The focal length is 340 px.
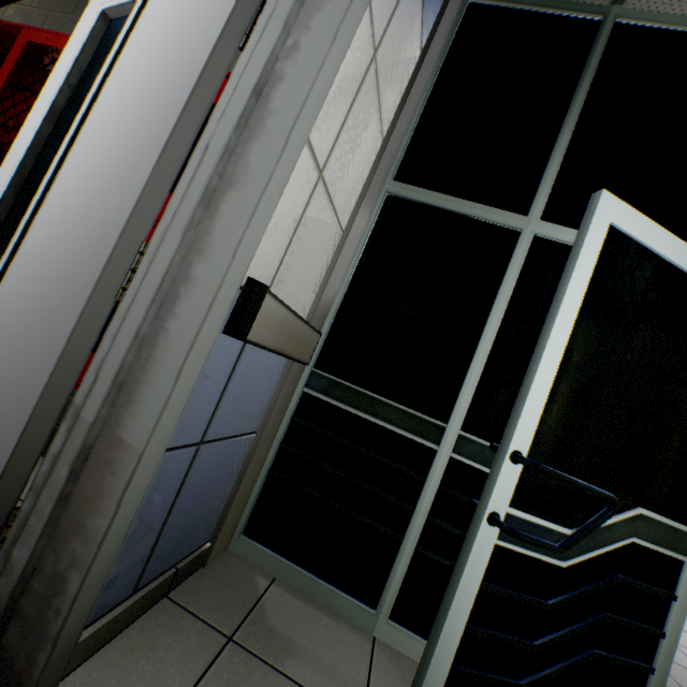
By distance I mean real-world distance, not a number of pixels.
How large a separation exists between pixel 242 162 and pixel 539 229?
1436 mm

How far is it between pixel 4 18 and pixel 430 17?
3.02 metres

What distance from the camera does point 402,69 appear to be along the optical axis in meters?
1.55

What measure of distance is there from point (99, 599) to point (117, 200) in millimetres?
1069

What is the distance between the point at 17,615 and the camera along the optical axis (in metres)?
0.81

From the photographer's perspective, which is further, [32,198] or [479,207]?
[479,207]

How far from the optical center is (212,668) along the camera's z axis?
1065 mm

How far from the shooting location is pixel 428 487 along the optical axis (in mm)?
1560

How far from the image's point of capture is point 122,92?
105cm

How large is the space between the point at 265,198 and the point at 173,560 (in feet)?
4.23

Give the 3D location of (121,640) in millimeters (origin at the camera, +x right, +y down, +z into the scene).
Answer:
(-669, 895, 1036)

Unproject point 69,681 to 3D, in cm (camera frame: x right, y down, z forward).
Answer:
(-70, 87, 88)

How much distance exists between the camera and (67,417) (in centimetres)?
87

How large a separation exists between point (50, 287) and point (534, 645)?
1.90m

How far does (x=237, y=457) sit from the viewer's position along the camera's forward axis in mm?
1448

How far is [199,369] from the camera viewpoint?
900mm

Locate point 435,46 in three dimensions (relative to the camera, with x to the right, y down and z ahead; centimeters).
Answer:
(48, -155, 179)

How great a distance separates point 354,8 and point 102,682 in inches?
76.6

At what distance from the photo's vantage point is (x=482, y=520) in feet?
3.74

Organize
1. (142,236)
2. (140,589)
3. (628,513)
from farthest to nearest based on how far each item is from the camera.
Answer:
(628,513), (140,589), (142,236)

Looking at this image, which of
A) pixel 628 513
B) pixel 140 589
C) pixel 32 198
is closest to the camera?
pixel 140 589

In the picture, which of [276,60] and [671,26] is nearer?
[276,60]

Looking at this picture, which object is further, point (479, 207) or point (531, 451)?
point (479, 207)
